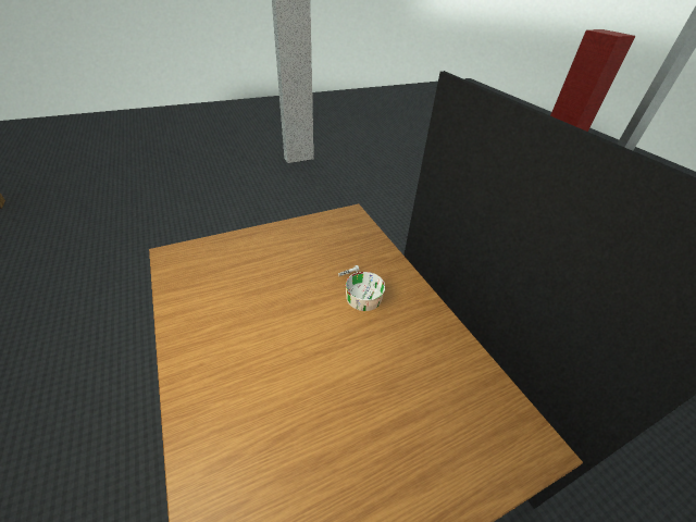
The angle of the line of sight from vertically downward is 48 deg.
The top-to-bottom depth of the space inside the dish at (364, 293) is 5 centimetres.
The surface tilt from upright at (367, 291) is 89 deg.
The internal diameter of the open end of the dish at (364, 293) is 11 centimetres.
